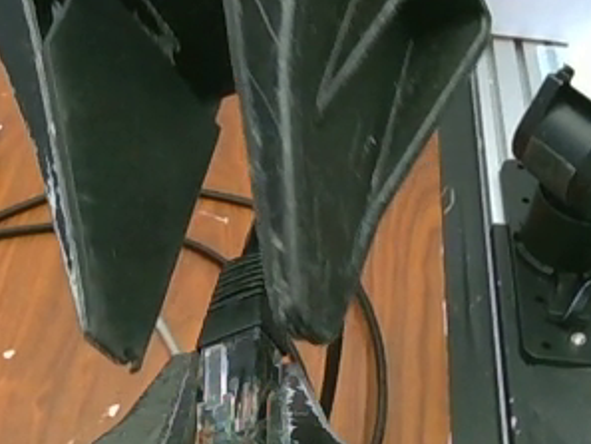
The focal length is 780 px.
1. Estimate the real-world distance between the point at (269, 48) and the point at (182, 273). Answer in a sentence.
The Euclidean distance from the point at (269, 48) to the point at (182, 273) measures 44.4 centimeters.
2. Please estimate how far the point at (62, 210) lies from the point at (568, 301). Answer in a sentence.
The 3D distance between the point at (62, 210) and the point at (568, 301) comes to 46.3 centimeters.
3. What's the depth of the point at (94, 323) in this frame? Answer in a sentence.
Measured from the camera, the point at (94, 323) is 14.0 centimeters away.
4. Check whether the distance from the camera to the point at (56, 413) exceeds 72 centimeters.
No.
